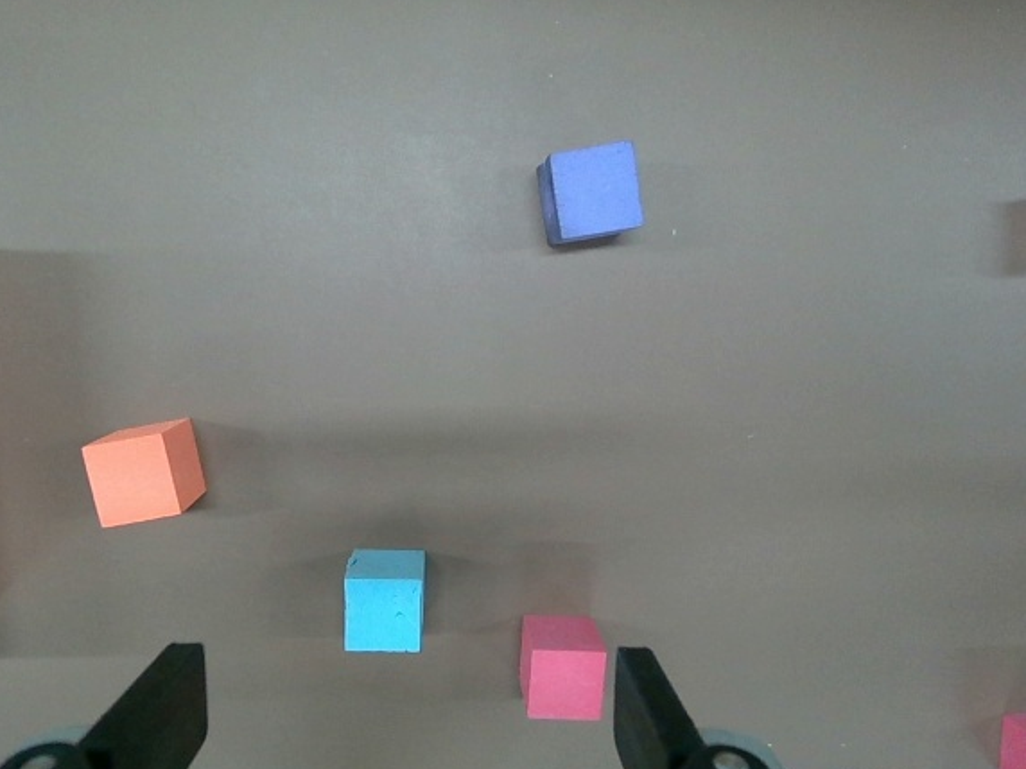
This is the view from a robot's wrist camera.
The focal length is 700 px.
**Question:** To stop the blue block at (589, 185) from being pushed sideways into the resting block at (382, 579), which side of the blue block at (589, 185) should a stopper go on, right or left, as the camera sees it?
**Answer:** Left.

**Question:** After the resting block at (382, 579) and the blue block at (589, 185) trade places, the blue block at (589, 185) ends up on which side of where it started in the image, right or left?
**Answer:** Left.

